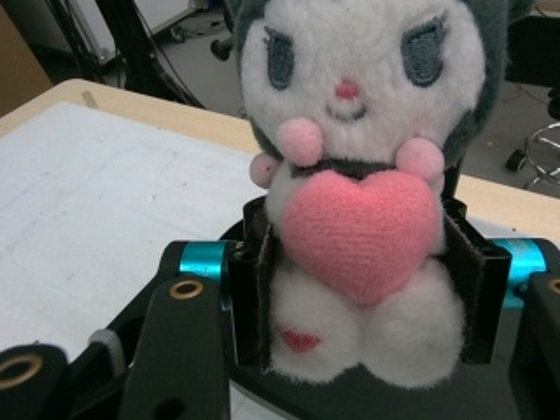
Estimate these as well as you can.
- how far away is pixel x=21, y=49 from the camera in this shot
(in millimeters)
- 1680 mm
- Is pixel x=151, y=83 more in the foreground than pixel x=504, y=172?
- No
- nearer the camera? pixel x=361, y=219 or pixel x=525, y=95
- Pixel x=361, y=219
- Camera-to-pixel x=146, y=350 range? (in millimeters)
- 56 mm
